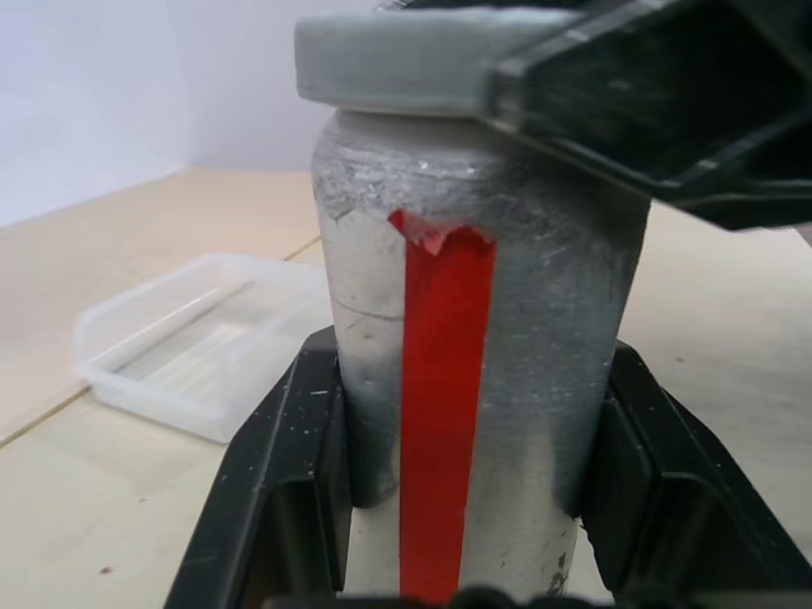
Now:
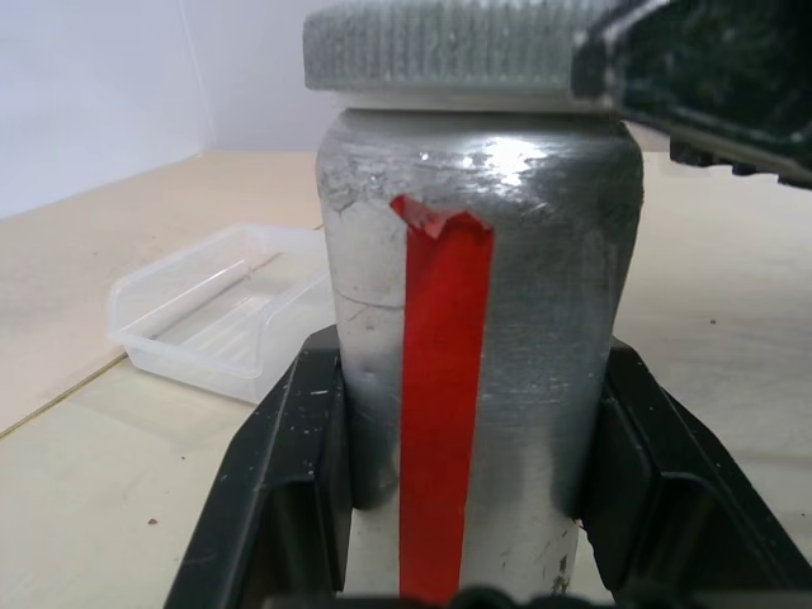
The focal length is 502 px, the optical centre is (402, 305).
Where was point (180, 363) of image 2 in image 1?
[146, 398]
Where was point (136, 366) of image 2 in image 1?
[100, 399]
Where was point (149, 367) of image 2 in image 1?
[113, 401]
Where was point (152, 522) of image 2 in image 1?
[108, 570]
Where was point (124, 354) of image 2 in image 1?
[87, 388]
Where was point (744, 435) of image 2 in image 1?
hidden
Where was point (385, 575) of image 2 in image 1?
moved
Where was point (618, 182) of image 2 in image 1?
moved
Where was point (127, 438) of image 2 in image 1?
[87, 477]
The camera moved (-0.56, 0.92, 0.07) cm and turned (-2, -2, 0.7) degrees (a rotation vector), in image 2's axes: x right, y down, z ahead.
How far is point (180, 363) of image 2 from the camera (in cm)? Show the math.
Same point in image 1: (146, 398)
Lens distortion: small
Corrected for the turn = (146, 398) rotated by (2, 2, -0.7) degrees = (170, 382)
Disparity in y = 382 - 363 = 19 px
Pixels from centre = 382 - 305 = 77 px
Depth = (focal length × move down - pixels from centre × move ahead) / disparity = (502 × 0.92 - 77 × 0.07) / 19 = (461.84 - 5.39) / 19 = 456.45 / 19 = 24.0 cm
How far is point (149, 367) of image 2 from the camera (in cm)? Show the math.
Same point in image 1: (113, 401)
Lens distortion: small
Corrected for the turn = (113, 401) rotated by (2, 2, -0.7) degrees = (139, 385)
Disparity in y = 385 - 367 = 18 px
Pixels from centre = 385 - 305 = 80 px
Depth = (focal length × move down - pixels from centre × move ahead) / disparity = (502 × 0.92 - 80 × 0.07) / 18 = (461.84 - 5.6) / 18 = 456.24 / 18 = 25.3 cm
